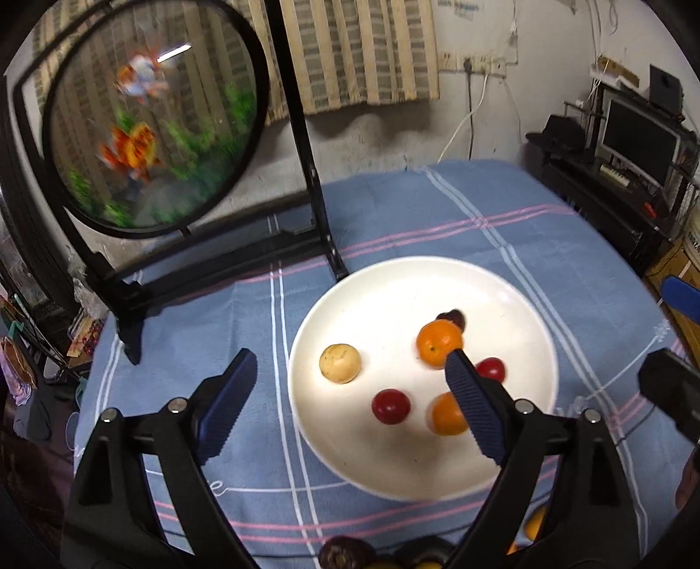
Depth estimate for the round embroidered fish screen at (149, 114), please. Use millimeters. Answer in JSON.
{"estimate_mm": 181}
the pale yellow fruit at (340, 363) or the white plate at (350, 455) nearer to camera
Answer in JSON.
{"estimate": "white plate"}
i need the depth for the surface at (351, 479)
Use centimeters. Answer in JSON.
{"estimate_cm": 16.0}
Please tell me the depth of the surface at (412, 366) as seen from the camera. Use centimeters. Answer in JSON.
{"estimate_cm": 25.0}
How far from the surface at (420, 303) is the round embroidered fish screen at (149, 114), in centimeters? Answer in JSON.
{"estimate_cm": 36.7}
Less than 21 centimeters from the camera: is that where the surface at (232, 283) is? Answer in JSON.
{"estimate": false}
